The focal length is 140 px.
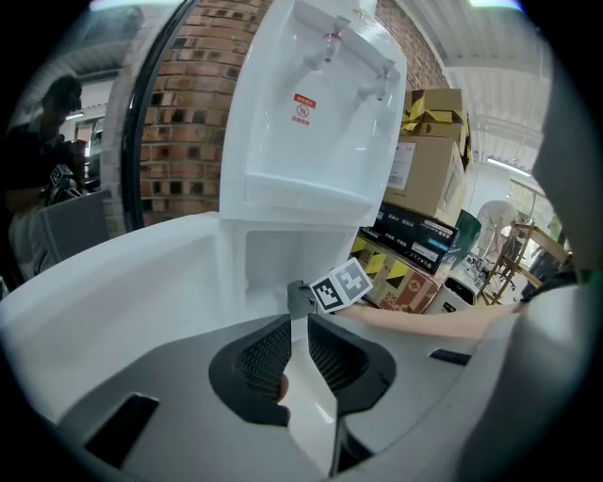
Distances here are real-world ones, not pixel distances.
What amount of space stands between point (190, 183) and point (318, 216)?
0.51 m

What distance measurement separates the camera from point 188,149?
0.37 metres

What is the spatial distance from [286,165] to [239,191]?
0.08 meters

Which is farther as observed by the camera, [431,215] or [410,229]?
[410,229]

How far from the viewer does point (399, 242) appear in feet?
1.37

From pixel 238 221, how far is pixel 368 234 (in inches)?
18.96

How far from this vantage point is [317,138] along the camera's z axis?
19.9 centimetres

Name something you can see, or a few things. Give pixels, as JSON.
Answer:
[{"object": "cabinet", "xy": [273, 267]}]

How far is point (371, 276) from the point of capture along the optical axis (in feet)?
1.49

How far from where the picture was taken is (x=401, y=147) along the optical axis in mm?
322

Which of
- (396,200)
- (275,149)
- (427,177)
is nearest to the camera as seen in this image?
(275,149)

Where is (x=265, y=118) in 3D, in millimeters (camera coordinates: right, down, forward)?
(-51, -161, 154)

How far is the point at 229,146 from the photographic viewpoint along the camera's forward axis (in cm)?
13.9

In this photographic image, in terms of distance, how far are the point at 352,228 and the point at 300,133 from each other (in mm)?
213

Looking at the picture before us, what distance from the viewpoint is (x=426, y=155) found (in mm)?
273

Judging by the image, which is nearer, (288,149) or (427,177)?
(288,149)

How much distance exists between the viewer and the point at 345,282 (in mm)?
227

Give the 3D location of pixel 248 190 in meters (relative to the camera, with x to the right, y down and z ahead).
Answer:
(-0.069, -0.060, 0.167)
